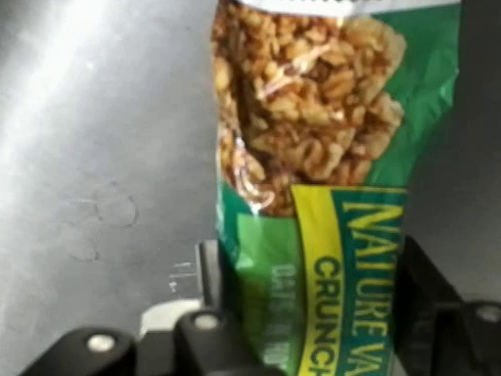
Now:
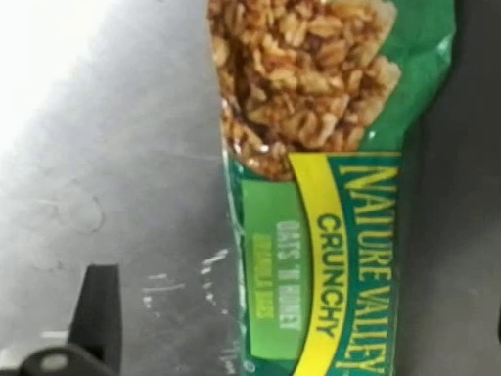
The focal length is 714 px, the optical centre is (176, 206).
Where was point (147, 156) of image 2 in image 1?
[176, 161]
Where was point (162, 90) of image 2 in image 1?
[191, 106]
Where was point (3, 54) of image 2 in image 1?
[56, 76]
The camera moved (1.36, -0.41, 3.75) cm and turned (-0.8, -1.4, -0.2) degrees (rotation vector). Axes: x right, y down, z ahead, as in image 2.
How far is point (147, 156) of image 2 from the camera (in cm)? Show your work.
Match in image 1: (176, 161)
Lens distortion: small
Without the rotation = (176, 161) rotated by (0.8, 1.4, 0.2) degrees = (194, 151)
Disparity in x = 194 - 147 = 47 px
Pixels from centre = 194 - 176 = 18 px
Depth = (focal length * move right - pixels from centre * move ahead) / disparity = (714 * 1.36 - 18 * 3.75) / 47 = (971.04 - 67.5) / 47 = 903.54 / 47 = 19.2 cm
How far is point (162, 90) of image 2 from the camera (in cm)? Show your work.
Match in image 1: (191, 106)
Lens distortion: small
Without the rotation = (191, 106) rotated by (0.8, 1.4, 0.2) degrees = (209, 96)
Disparity in x = 209 - 162 = 47 px
Pixels from centre = 209 - 176 = 33 px
Depth = (focal length * move right - pixels from centre * move ahead) / disparity = (714 * 1.36 - 33 * 3.75) / 47 = (971.04 - 123.75) / 47 = 847.29 / 47 = 18.0 cm
